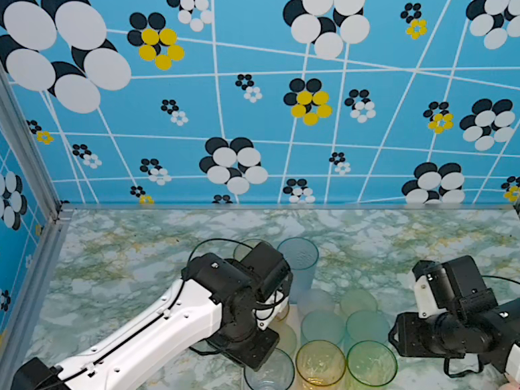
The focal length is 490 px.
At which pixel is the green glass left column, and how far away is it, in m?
(368, 361), 0.830 m
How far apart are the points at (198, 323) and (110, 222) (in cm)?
74.6
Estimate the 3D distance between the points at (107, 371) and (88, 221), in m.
0.811
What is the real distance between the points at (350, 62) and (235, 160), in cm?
34.3
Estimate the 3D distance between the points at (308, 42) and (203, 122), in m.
0.285
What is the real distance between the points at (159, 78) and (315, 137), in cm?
36.3
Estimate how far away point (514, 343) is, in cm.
54.6
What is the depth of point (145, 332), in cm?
50.7
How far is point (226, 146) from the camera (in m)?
1.146
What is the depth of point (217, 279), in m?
0.575
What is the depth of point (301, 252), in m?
1.007
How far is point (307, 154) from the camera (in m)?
1.153
